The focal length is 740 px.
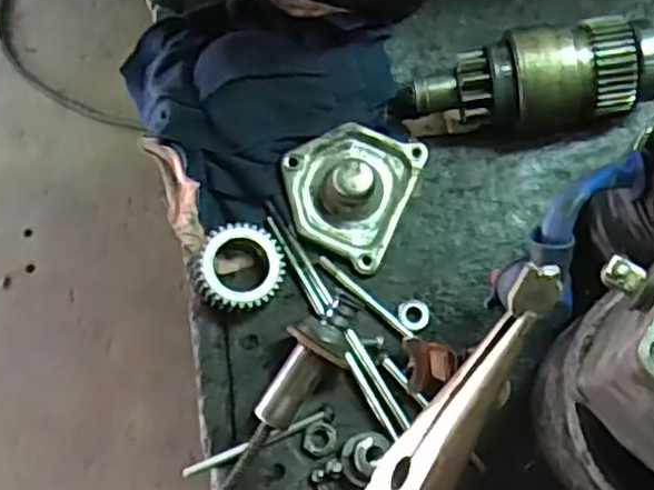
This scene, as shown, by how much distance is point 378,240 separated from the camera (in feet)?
1.378

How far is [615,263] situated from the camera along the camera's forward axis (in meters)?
0.210

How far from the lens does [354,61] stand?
1.461ft

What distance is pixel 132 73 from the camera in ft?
1.528

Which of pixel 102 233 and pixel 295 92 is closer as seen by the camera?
pixel 295 92

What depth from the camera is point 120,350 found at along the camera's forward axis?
4.449 ft

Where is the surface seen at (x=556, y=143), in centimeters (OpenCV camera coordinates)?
(13.7, -6.0, 43.0)

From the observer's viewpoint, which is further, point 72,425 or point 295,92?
point 72,425

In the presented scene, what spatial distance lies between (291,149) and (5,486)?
1.065m

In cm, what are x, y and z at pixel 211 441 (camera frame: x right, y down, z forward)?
(-6.1, 10.5, 39.7)

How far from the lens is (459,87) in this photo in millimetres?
407

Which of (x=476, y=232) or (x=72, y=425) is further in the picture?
(x=72, y=425)

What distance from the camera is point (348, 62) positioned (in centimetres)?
44.5

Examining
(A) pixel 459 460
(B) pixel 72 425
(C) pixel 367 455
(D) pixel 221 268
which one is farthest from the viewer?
(B) pixel 72 425

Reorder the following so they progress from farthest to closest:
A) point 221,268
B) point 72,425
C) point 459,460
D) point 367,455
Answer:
point 72,425, point 221,268, point 367,455, point 459,460

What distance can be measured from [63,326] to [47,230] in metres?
0.187

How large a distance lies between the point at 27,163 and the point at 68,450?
0.532 m

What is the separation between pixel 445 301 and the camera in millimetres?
412

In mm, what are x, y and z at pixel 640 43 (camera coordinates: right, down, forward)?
(168, -108, 385)

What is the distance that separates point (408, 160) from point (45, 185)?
1131 mm

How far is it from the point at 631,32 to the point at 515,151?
90 millimetres

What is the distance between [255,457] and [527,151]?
0.233m

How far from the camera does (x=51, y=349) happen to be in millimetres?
1319
